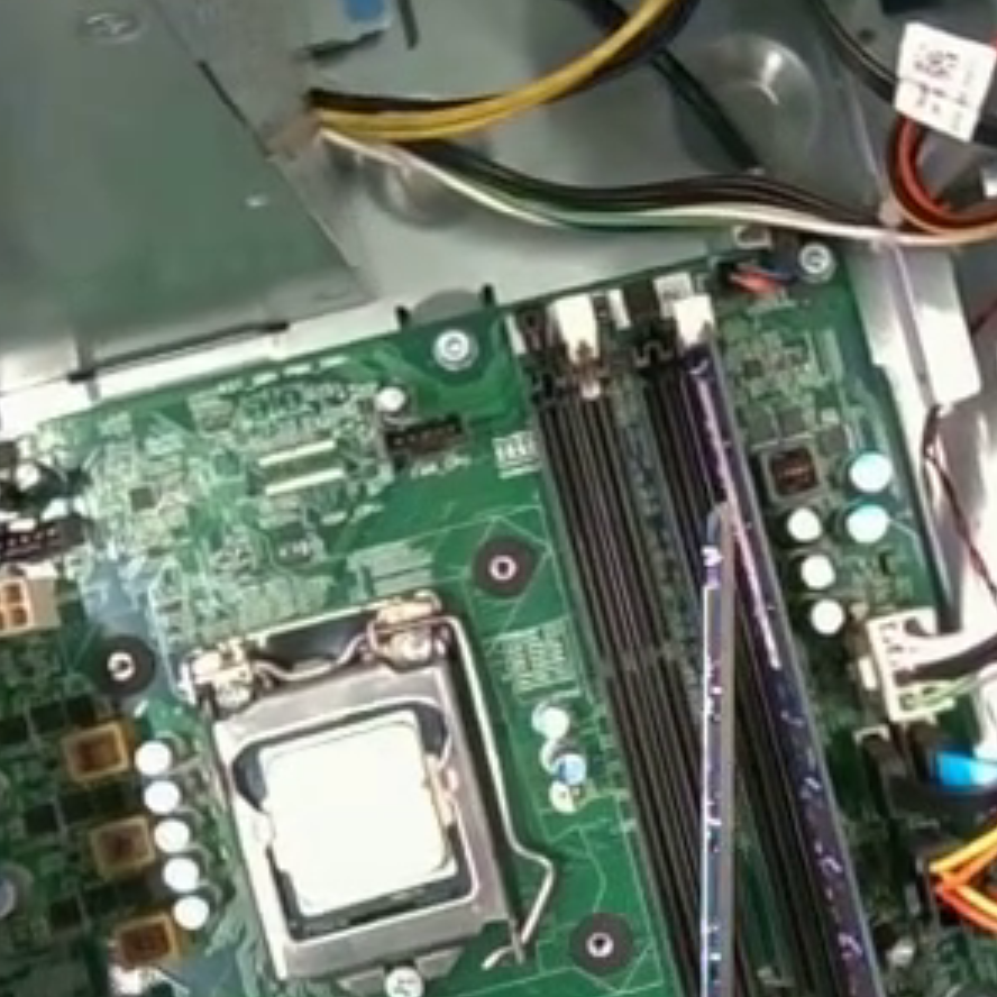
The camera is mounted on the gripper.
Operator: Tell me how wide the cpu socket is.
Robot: 4.9 cm
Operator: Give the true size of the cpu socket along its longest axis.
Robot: 7.1 cm
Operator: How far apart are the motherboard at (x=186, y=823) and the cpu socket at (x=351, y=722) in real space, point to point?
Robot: 3.7 cm
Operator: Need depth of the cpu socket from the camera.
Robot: 25.2 cm
